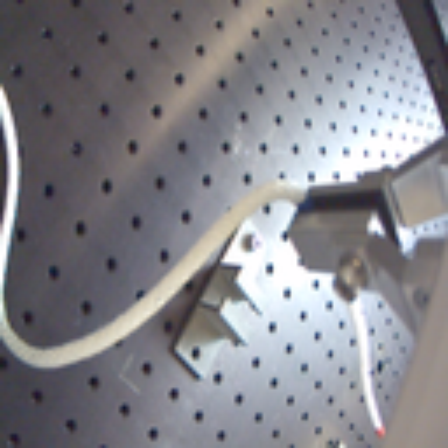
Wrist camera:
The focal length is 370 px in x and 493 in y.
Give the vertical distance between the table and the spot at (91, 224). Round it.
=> Its height is 0 inches.
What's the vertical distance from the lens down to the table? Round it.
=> It's 8 inches up.
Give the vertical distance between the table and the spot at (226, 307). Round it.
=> Its height is 1 inch.
